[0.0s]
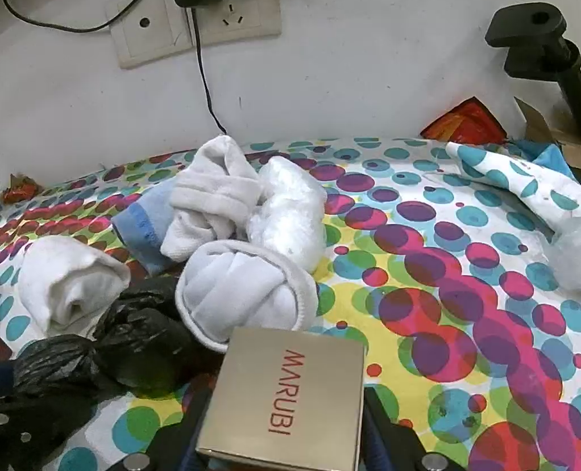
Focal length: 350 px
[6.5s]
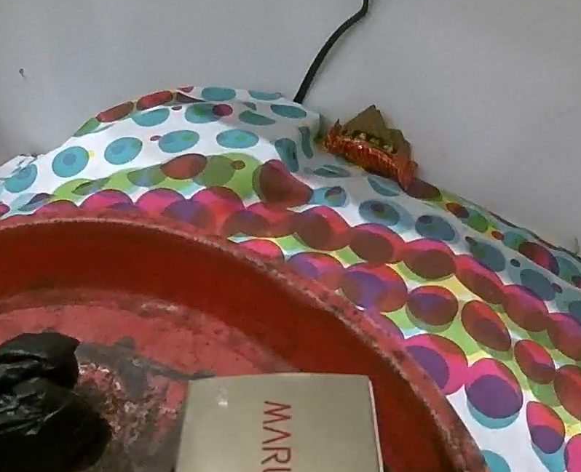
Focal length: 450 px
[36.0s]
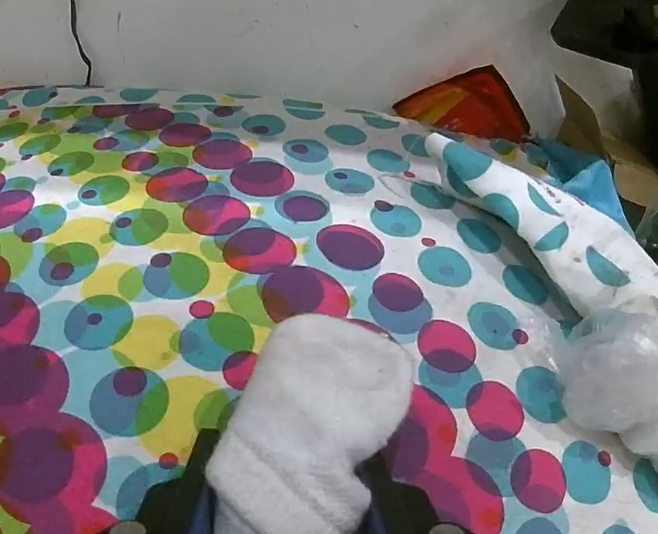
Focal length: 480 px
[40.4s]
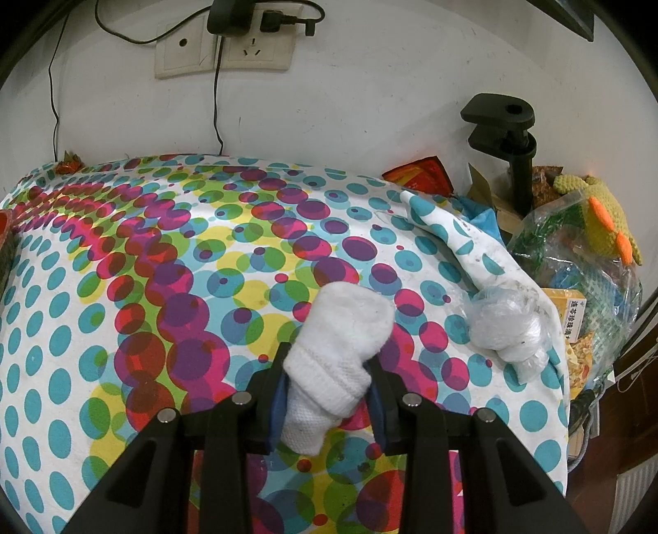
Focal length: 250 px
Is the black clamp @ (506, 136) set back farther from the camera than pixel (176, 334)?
yes
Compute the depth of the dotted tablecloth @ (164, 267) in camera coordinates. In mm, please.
152
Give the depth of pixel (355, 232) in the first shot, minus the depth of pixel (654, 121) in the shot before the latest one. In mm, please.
-39
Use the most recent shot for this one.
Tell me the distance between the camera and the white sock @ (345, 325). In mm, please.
94
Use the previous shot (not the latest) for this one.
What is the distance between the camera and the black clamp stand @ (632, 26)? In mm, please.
196
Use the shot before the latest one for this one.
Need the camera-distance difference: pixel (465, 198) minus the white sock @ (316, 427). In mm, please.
143
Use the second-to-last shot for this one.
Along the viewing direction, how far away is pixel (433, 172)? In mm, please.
258
